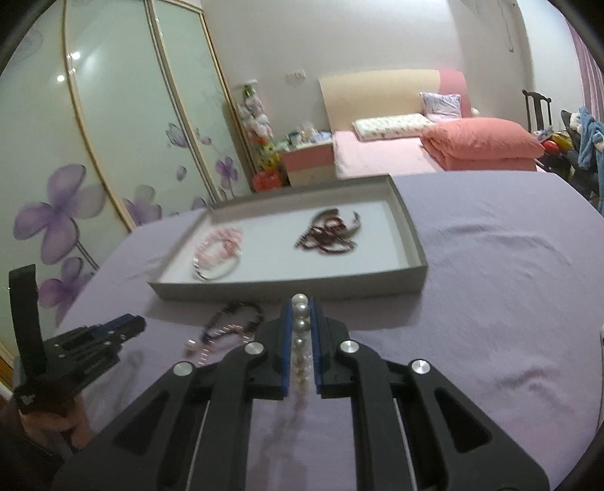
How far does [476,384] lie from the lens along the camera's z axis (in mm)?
108

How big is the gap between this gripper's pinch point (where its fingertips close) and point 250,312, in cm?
11.4

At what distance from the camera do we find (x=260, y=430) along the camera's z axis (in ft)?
0.421

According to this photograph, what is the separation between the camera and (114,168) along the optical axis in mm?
771

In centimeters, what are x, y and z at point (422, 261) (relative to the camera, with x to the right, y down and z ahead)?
(10.7, 1.3, 18.5)

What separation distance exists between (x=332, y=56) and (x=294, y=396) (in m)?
2.313

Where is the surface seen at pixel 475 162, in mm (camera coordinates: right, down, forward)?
(865, -418, 858)

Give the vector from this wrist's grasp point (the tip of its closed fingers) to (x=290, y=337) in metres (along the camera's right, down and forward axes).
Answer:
(-0.005, -0.001, -0.043)

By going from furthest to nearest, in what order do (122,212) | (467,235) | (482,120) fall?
(482,120), (122,212), (467,235)

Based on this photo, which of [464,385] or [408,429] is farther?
[464,385]

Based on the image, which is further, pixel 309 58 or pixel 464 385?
pixel 309 58

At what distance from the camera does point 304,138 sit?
6.278ft

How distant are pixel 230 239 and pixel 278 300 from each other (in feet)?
0.487

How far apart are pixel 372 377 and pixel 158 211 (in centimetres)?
130.7

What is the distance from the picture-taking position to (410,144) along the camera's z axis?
1.376 m

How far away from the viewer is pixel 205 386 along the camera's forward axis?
61mm

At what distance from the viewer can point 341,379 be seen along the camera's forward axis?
6.7cm

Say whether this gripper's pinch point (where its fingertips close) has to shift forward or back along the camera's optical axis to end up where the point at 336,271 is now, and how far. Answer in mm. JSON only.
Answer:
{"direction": "forward", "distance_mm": 112}

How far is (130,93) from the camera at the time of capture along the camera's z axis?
78.3 cm

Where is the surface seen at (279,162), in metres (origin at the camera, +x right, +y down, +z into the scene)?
(-0.200, -0.773, 2.046)

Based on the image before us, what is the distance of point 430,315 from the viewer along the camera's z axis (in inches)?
6.66

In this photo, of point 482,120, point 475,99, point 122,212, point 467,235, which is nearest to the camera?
point 467,235

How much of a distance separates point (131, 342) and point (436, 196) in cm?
47.6

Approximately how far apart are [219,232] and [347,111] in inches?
76.88

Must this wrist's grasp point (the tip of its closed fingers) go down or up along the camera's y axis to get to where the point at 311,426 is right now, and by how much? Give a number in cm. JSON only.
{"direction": "down", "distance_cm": 8.9}

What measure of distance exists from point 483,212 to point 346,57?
82.61 inches

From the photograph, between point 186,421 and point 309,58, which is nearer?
point 186,421
